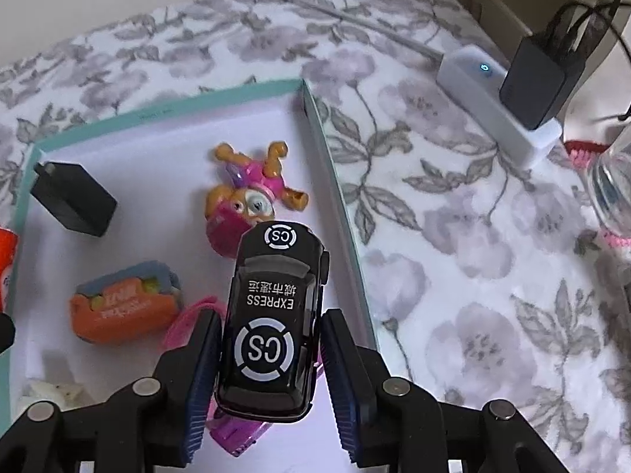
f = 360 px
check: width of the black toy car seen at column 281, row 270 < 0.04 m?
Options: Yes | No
Yes
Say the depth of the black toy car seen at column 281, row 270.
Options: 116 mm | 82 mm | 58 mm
116 mm
